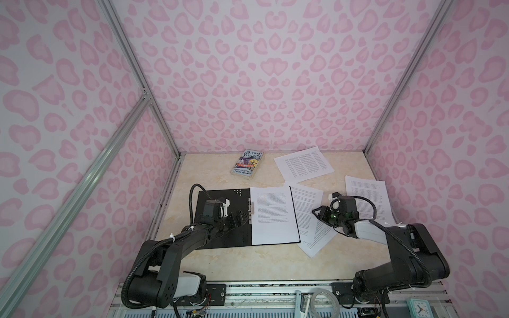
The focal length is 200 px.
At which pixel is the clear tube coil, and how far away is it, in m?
(314, 313), 0.710 m
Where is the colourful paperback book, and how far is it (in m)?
(246, 165), 1.133 m
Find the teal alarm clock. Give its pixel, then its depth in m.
(417, 308), 0.698 m
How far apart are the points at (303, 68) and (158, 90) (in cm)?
68.9
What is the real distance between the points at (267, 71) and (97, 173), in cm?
77.3
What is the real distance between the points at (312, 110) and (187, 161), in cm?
77.8
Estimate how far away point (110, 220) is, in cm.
75.1
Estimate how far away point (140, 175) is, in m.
0.93
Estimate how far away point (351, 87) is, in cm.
95.8
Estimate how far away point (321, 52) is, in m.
0.85
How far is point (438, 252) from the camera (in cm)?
45.7
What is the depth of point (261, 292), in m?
0.77
